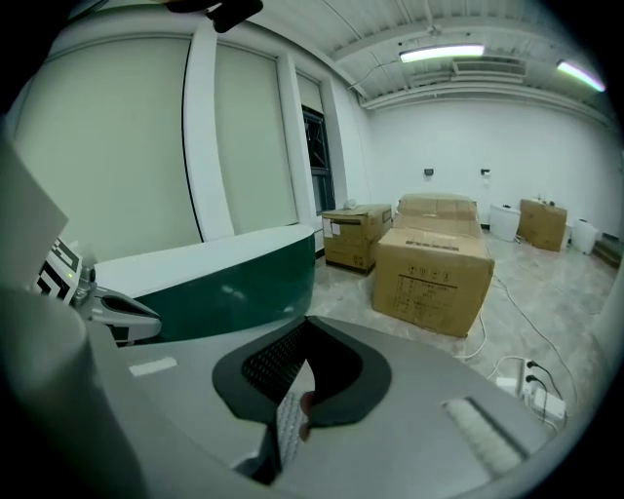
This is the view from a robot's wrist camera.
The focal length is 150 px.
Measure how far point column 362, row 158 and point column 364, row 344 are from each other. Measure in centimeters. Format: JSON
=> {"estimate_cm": 286.3}
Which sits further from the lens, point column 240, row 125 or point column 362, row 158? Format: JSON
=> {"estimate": "point column 362, row 158"}
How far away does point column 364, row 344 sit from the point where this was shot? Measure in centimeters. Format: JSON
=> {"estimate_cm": 6.9}
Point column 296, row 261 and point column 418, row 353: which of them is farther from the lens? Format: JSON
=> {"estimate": "point column 296, row 261"}
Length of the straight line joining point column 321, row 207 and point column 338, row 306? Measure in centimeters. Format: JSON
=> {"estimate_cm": 154.5}
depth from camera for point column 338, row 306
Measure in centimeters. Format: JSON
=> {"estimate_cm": 95.0}
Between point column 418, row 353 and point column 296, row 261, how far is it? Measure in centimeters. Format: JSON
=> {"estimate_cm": 61.9}
